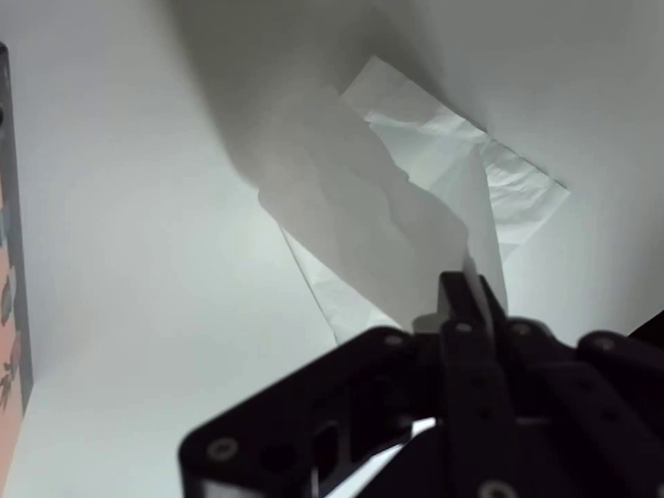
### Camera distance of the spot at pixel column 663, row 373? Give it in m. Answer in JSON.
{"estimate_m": 0.103}

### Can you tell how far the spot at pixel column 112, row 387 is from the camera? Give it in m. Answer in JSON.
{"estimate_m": 0.392}

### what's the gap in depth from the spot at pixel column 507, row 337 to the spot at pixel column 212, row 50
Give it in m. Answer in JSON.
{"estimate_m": 0.154}

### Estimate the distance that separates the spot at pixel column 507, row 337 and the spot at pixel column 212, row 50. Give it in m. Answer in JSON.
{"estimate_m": 0.226}

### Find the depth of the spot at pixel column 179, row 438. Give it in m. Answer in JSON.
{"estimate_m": 0.441}

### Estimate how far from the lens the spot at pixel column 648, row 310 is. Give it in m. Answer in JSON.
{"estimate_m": 0.506}

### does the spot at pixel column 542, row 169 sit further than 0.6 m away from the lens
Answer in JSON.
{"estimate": false}

